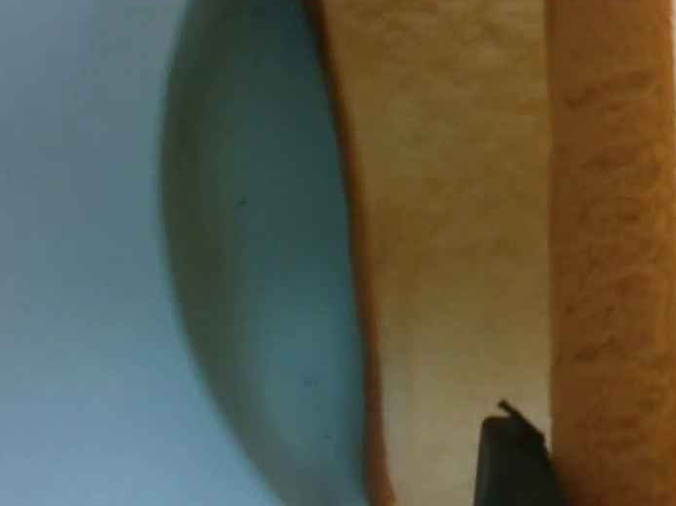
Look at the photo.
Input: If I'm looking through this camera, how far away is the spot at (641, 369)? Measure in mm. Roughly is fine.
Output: around 92 millimetres
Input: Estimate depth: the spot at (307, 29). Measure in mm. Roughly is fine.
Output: around 174 millimetres
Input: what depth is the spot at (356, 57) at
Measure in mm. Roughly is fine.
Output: around 163 millimetres
